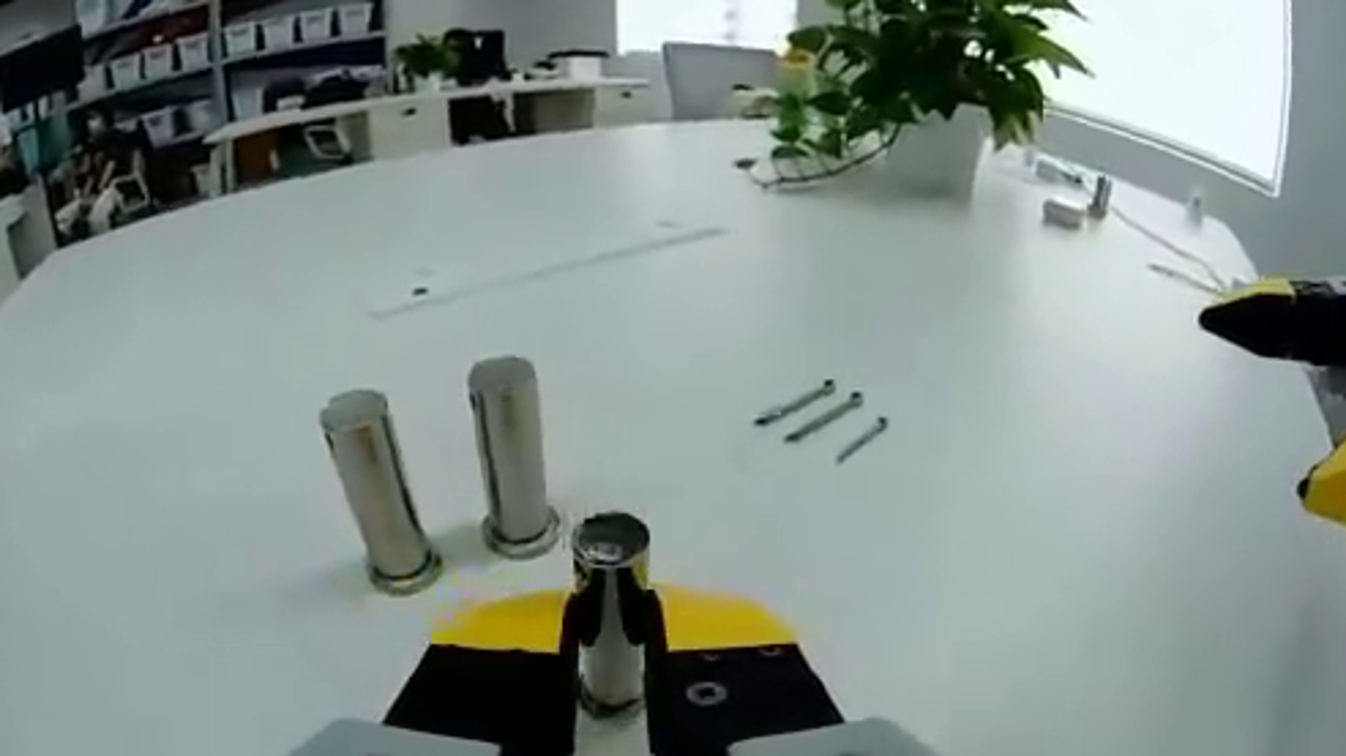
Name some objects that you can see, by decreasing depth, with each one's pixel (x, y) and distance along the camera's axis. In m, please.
1. white storage bin: [353, 17]; 4.092 m
2. white storage bin: [315, 25]; 3.940 m
3. white storage bin: [277, 31]; 3.769 m
4. white storage bin: [238, 39]; 3.610 m
5. green potted plant: [424, 61]; 2.917 m
6. white desk: [399, 124]; 2.547 m
7. gray office chair: [703, 80]; 1.534 m

